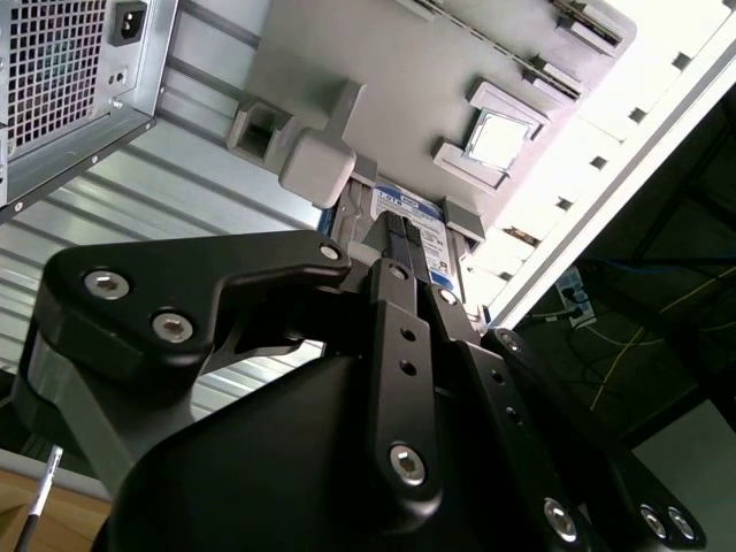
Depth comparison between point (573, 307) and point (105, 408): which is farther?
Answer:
point (573, 307)
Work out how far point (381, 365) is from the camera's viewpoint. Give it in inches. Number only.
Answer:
3.2
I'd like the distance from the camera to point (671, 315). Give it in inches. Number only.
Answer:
54.1
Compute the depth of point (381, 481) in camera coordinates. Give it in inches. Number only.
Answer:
2.4
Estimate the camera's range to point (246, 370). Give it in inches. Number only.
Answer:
19.4
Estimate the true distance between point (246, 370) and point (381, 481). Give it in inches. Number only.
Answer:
18.1
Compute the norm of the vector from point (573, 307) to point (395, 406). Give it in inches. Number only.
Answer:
56.3
